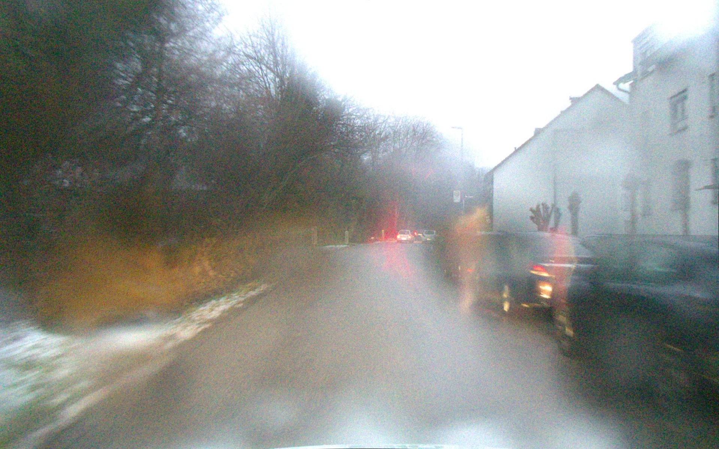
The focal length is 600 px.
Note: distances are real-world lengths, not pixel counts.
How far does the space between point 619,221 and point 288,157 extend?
2503 cm

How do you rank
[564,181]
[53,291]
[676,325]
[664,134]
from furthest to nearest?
1. [564,181]
2. [664,134]
3. [53,291]
4. [676,325]

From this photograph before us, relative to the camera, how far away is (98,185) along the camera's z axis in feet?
36.0

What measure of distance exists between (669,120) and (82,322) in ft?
72.0

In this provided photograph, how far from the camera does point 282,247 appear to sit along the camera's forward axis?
3198 cm

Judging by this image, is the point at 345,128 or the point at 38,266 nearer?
the point at 38,266

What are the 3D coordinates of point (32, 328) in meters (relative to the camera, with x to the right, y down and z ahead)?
(-4.44, 1.37, 8.06)

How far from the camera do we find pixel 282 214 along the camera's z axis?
105 feet

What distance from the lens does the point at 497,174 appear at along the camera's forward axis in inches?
1627

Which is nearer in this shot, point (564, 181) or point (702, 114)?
point (702, 114)

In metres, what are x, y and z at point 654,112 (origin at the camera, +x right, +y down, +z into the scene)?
(11.78, -4.22, 24.69)

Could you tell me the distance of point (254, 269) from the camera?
24.4 meters

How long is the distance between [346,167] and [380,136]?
92.3ft

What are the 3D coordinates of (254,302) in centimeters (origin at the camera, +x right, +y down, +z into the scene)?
(-220, 154, 1202)

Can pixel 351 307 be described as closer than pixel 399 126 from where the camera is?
Yes

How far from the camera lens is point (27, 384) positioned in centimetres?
505

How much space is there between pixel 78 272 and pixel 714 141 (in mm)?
19551

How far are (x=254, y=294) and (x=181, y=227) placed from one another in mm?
3601

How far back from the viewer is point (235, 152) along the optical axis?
1968 centimetres

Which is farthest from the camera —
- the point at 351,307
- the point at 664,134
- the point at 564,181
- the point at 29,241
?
the point at 564,181

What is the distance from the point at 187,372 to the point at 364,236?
67393mm

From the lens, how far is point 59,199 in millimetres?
8872

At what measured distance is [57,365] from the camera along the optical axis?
18.1 feet
